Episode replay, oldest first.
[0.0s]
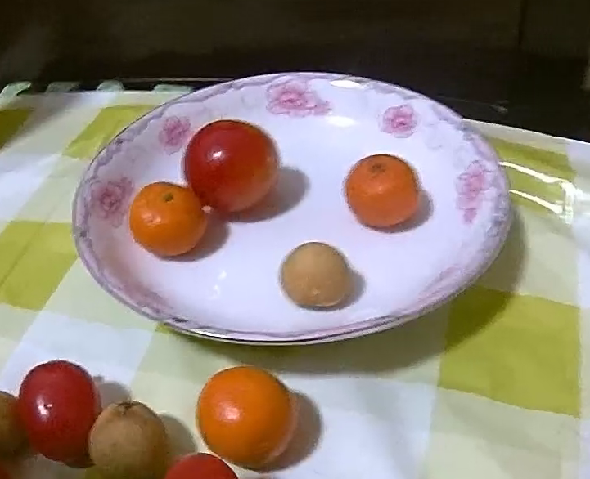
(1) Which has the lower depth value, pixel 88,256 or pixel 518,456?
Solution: pixel 518,456
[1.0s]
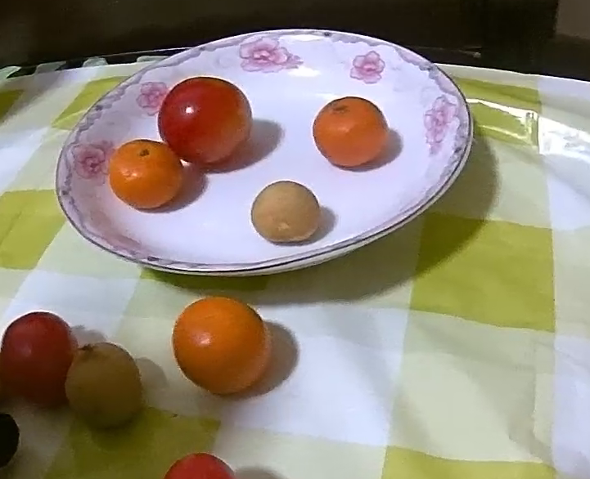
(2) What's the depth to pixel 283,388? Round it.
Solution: 21 centimetres
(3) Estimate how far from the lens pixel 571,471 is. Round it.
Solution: 17 centimetres
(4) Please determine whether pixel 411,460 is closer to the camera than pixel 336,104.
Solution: yes
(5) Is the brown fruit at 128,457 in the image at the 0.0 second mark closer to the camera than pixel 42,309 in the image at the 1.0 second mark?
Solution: yes
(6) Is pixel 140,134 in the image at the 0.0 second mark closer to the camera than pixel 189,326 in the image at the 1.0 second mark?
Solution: no
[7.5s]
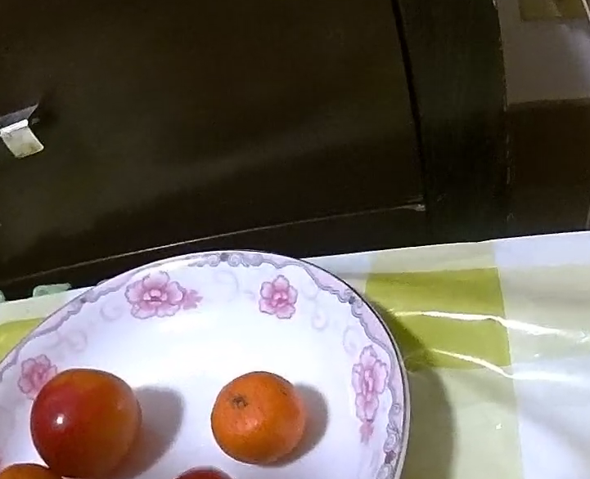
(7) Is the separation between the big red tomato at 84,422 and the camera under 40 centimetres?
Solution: yes
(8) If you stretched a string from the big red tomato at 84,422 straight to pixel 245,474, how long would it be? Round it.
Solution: 6 centimetres
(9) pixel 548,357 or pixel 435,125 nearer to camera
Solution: pixel 548,357
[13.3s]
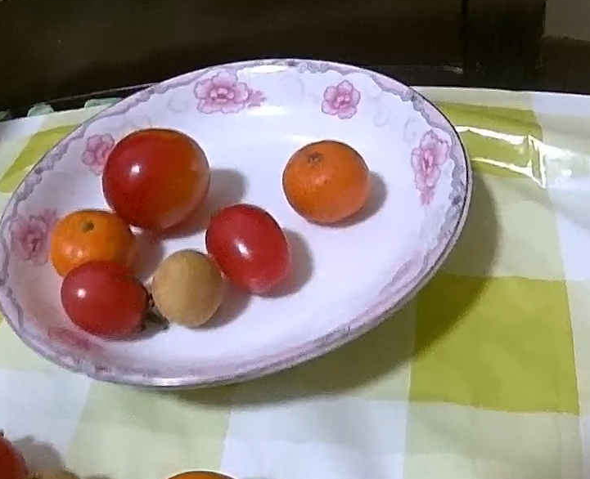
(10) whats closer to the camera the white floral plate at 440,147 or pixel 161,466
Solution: pixel 161,466
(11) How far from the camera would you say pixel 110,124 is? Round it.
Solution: 28 centimetres
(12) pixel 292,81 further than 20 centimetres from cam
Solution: yes
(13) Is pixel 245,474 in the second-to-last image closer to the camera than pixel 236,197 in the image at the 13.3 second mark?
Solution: yes
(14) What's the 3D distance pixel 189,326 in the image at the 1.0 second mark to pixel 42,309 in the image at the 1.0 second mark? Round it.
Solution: 9 centimetres
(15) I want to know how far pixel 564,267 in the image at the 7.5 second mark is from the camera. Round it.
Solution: 24 centimetres
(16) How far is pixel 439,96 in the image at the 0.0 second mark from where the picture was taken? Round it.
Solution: 40 centimetres
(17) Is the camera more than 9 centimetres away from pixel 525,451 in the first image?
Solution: yes
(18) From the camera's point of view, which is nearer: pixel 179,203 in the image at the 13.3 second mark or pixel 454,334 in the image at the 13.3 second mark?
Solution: pixel 454,334 in the image at the 13.3 second mark
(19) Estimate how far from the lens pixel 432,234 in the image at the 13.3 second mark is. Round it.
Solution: 20 centimetres
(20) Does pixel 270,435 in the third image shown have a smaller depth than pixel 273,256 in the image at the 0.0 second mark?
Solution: yes
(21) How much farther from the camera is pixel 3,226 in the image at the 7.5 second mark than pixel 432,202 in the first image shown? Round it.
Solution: 7 centimetres
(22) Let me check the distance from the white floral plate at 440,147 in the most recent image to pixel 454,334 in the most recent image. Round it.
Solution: 7 centimetres
